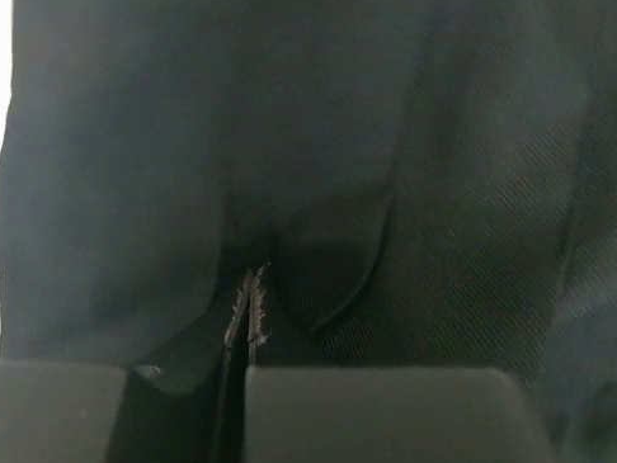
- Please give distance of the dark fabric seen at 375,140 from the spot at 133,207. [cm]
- approx. 6.4 cm
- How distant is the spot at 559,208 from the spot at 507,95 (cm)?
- approx. 3.0 cm
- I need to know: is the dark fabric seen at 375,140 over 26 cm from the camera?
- nope
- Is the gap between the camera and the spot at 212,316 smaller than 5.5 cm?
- nope
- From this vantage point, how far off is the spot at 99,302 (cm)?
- approx. 12.7 cm
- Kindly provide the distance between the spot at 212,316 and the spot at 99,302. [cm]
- approx. 4.2 cm
